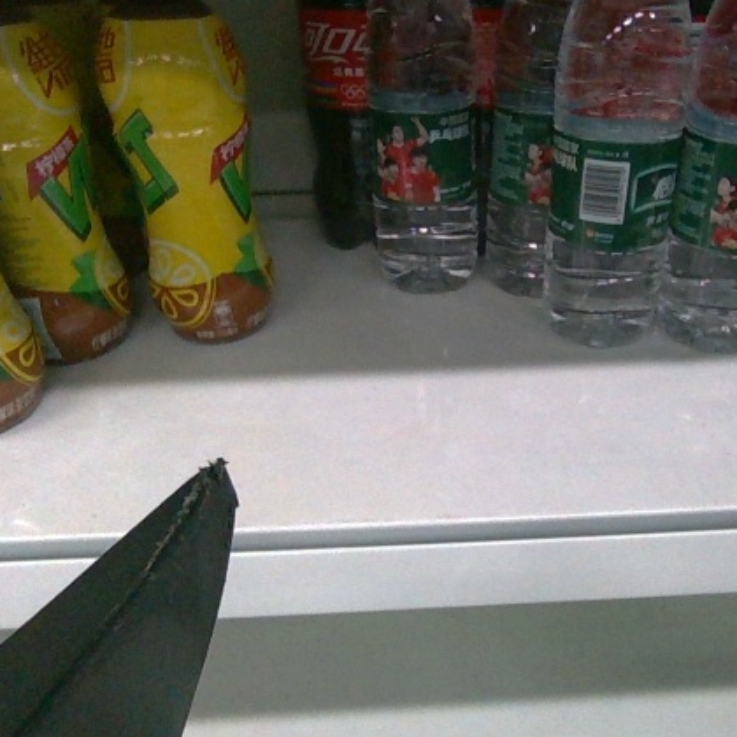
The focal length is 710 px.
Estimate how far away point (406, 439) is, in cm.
32.7
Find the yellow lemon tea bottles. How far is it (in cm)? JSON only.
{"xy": [178, 144], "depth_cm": 33.2}
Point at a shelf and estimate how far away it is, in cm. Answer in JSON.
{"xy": [404, 425], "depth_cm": 33.7}
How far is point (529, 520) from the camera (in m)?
0.285
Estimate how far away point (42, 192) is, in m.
0.330
